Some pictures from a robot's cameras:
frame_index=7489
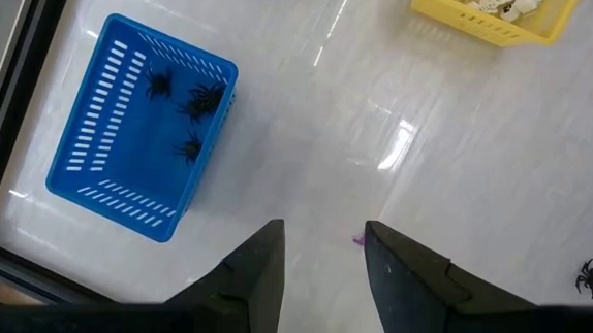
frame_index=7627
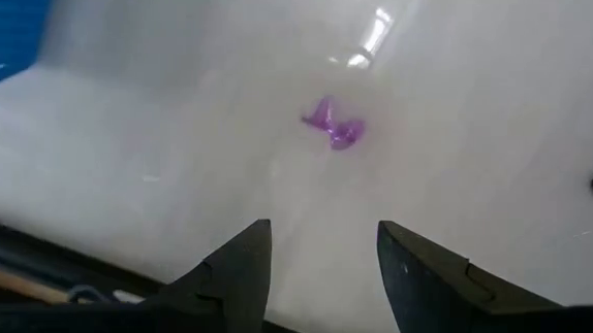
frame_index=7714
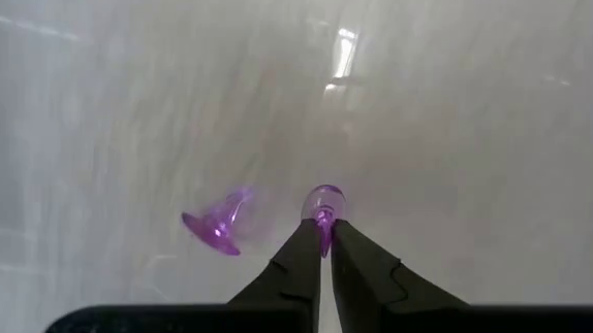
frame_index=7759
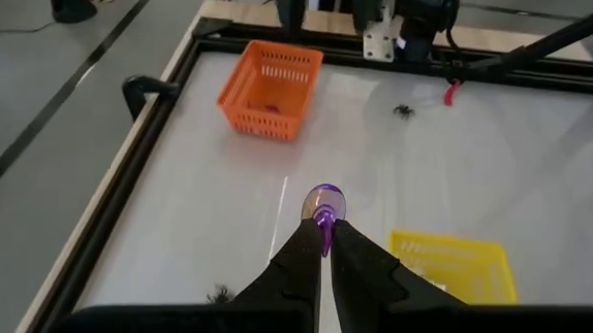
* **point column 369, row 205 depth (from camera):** 40 cm
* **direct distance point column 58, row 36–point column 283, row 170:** 229 cm
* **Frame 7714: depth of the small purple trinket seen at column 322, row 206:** 12 cm
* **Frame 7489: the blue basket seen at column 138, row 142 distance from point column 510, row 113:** 34 cm
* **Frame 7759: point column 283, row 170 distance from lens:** 43 cm
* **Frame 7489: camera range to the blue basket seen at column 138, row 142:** 31 cm
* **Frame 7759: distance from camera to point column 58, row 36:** 203 cm
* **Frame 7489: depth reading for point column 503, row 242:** 30 cm
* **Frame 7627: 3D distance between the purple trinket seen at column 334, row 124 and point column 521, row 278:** 19 cm
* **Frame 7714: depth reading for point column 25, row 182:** 11 cm
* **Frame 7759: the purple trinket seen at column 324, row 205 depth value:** 12 cm
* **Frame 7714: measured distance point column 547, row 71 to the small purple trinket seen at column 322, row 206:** 9 cm
